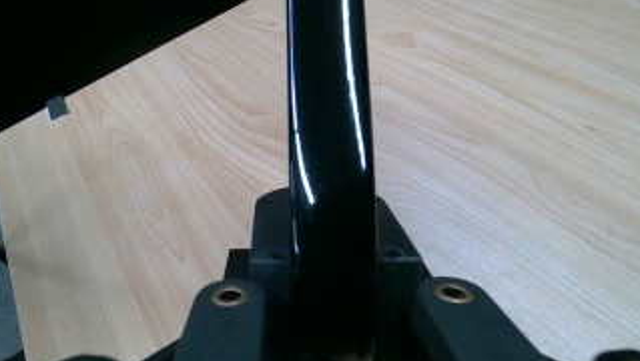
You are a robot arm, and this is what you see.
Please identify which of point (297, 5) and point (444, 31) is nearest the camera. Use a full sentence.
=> Of point (297, 5) and point (444, 31), the one in front from the camera's view is point (297, 5).
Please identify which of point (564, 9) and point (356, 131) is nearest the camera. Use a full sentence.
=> Of point (564, 9) and point (356, 131), the one in front from the camera's view is point (356, 131).
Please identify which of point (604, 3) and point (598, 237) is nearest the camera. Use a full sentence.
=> Of point (604, 3) and point (598, 237), the one in front from the camera's view is point (598, 237).
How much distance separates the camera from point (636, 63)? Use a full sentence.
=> From the viewpoint of this photo, point (636, 63) is 37.0 cm away.
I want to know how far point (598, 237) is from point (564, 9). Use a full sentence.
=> The distance from point (598, 237) to point (564, 9) is 26.2 cm.
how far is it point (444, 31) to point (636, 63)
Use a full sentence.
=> Point (444, 31) and point (636, 63) are 15.9 cm apart.
